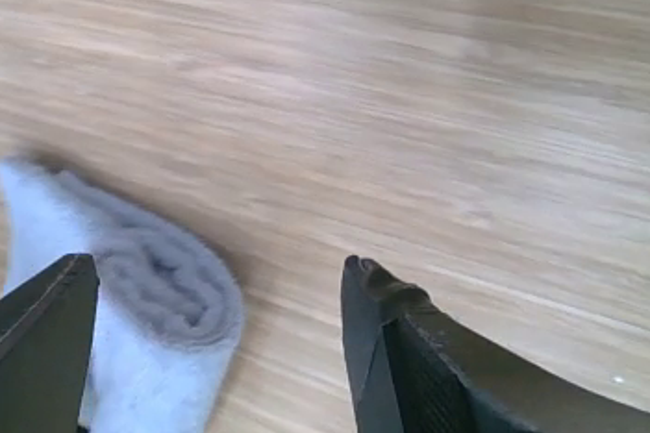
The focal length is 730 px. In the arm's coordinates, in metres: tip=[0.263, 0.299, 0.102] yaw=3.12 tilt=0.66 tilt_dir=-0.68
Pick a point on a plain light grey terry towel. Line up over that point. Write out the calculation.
Plain light grey terry towel: at (171, 300)
Going straight down, the gripper lands at: (379, 118)
Error right in the image ≈ -0.058 m
Error up in the image ≈ -0.072 m
Image right, in the arm's axes = (cos(yaw), sin(yaw)) = (cos(3.12), sin(3.12)) = (-1.000, 0.022)
Image up, in the arm's axes = (-sin(yaw), cos(yaw)) = (-0.022, -1.000)
Move = error right · image right + error up · image up = -0.058 · (-1.000, 0.022) + (-0.072) · (-0.022, -1.000) = (0.060, 0.071) m
New position = tip + move = (0.263, 0.299) + (0.060, 0.071) = (0.323, 0.370) m
Length of the move = √(0.060² + 0.071²) = 0.093 m
Already lined up (within 0.02 m)? 0.093 ≥ 0.02, so no
